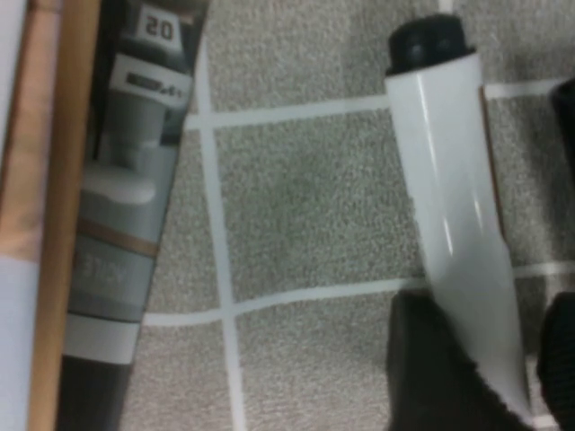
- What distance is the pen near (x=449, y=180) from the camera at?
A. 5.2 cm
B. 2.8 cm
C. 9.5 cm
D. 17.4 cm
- C.
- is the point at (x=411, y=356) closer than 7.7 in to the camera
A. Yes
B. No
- A.
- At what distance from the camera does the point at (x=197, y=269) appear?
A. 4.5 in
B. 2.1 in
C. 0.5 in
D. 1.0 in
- A.
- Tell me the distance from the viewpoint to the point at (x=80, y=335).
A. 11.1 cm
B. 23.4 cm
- A.
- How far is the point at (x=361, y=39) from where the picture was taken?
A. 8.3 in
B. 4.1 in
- B.
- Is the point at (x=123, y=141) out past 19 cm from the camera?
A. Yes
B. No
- B.
